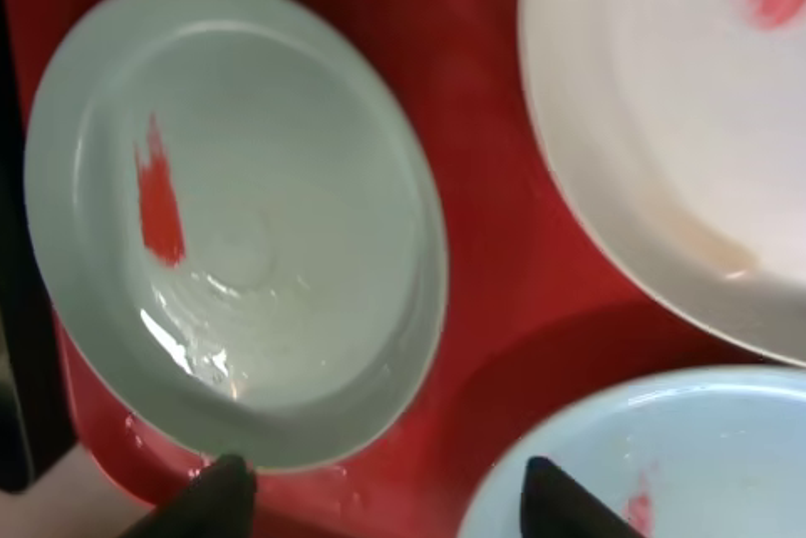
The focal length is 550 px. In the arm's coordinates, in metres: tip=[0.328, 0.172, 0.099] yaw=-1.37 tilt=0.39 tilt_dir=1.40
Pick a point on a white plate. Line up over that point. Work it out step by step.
White plate: pixel (723, 151)
Spot straight below the gripper: (492, 300)
Gap right in the picture ≈ 0.061 m
Gap up in the picture ≈ 0.053 m
Picture right, in the arm's axes = (cos(yaw), sin(yaw)) = (cos(-1.37), sin(-1.37)) = (0.199, -0.980)
Picture up, in the arm's axes = (-sin(yaw), cos(yaw)) = (0.980, 0.199)
Move = gap right × picture right + gap up × picture up = 0.061 × (0.199, -0.980) + 0.053 × (0.980, 0.199) = (0.064, -0.049) m
New position = tip + move = (0.328, 0.172) + (0.064, -0.049) = (0.392, 0.123) m
Length of the move = √(0.064² + (-0.049)²) = 0.081 m
Lined up already (within 0.02 m)? 0.081 ≥ 0.02, so no
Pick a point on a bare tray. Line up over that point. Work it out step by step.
Bare tray: pixel (523, 334)
Spot straight below the gripper: (492, 300)
Gap right in the picture ≈ 0.011 m
Gap up in the picture ≈ -0.010 m
Picture right, in the arm's axes = (cos(yaw), sin(yaw)) = (cos(-1.37), sin(-1.37)) = (0.199, -0.980)
Picture up, in the arm's axes = (-sin(yaw), cos(yaw)) = (0.980, 0.199)
Move = gap right × picture right + gap up × picture up = 0.011 × (0.199, -0.980) + (-0.010) × (0.980, 0.199) = (-0.008, -0.013) m
New position = tip + move = (0.328, 0.172) + (-0.008, -0.013) = (0.320, 0.159) m
Length of the move = √((-0.008)² + (-0.013)²) = 0.015 m
Lined up already (within 0.02 m)? 0.015 < 0.02, so yes
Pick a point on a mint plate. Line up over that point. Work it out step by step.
Mint plate: pixel (253, 218)
Spot straight below the gripper: (492, 300)
Gap right in the picture ≈ -0.098 m
Gap up in the picture ≈ 0.022 m
Picture right, in the arm's axes = (cos(yaw), sin(yaw)) = (cos(-1.37), sin(-1.37)) = (0.199, -0.980)
Picture up, in the arm's axes = (-sin(yaw), cos(yaw)) = (0.980, 0.199)
Move = gap right × picture right + gap up × picture up = -0.098 × (0.199, -0.980) + 0.022 × (0.980, 0.199) = (0.002, 0.100) m
New position = tip + move = (0.328, 0.172) + (0.002, 0.100) = (0.330, 0.272) m
Length of the move = √(0.002² + 0.100²) = 0.100 m
Lined up already (within 0.02 m)? 0.100 ≥ 0.02, so no
